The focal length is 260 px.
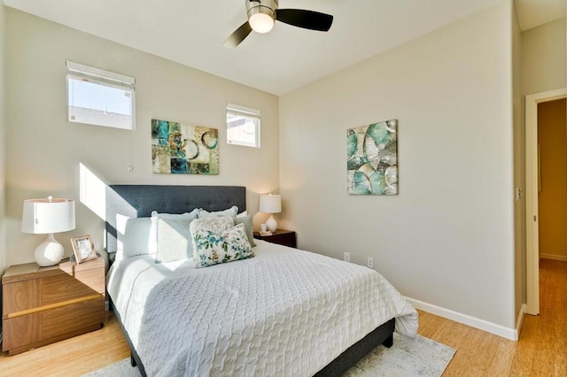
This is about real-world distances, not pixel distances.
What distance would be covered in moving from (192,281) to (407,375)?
160cm

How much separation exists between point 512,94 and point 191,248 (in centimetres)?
314

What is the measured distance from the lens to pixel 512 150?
87.4 inches

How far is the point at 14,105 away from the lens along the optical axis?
2314 millimetres

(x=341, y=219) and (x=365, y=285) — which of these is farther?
(x=341, y=219)

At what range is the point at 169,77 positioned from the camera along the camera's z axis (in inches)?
126

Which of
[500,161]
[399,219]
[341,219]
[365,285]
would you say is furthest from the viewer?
[341,219]

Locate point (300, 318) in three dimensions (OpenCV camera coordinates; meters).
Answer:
(0.10, 0.73, 1.49)

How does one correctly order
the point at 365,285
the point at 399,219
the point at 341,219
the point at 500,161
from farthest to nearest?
1. the point at 341,219
2. the point at 399,219
3. the point at 500,161
4. the point at 365,285

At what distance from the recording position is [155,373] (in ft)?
4.22

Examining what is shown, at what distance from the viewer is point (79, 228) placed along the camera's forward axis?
2.61 meters

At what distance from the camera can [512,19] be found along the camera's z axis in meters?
2.23

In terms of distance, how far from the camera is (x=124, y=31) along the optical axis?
2611 mm

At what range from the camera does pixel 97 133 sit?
8.86 feet

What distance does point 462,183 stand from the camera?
249cm

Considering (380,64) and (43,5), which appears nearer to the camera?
(43,5)

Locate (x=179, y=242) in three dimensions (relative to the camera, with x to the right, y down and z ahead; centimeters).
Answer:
(-98, 51, 248)

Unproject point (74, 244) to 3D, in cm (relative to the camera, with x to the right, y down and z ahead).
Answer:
(-187, 50, 237)

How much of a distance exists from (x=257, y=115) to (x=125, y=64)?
1.81 meters

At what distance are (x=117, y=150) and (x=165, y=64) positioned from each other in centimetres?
118

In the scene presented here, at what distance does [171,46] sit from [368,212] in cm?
293

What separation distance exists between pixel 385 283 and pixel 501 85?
1.95m

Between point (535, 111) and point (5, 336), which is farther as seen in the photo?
point (535, 111)
